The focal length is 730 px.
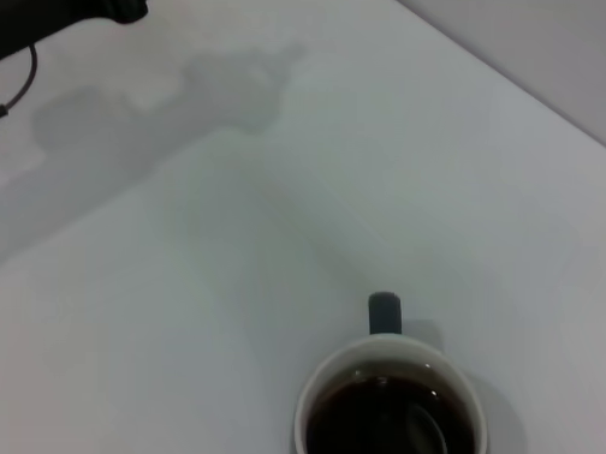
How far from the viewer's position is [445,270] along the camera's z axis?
0.428m

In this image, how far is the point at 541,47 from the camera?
0.458 m

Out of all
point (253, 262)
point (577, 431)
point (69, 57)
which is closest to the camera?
point (577, 431)

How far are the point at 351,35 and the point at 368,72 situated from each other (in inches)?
1.59

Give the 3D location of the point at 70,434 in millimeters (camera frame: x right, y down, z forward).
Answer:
(-123, 110, 391)

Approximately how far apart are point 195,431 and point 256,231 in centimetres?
12.8

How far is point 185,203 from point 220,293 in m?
0.072

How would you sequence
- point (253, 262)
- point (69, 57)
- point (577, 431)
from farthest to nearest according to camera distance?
1. point (69, 57)
2. point (253, 262)
3. point (577, 431)

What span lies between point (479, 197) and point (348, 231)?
8.6 cm

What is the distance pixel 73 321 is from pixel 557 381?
0.896ft

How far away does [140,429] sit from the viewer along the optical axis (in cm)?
38.9

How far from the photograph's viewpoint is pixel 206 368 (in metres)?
0.406

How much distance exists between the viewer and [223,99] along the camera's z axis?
51.9 centimetres

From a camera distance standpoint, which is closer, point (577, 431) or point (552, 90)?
point (577, 431)

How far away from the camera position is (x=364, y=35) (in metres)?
0.543

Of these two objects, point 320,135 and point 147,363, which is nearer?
point 147,363

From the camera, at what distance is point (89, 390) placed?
404 millimetres

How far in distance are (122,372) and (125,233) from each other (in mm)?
94

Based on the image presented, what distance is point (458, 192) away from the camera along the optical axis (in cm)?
45.8

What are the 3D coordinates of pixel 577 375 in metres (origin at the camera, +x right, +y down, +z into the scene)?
(0.147, 0.080, 0.388)

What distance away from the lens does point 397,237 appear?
44.3 centimetres

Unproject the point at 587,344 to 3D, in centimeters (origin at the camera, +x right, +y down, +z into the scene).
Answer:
(15.6, 6.4, 39.7)

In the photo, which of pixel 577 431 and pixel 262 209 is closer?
pixel 577 431
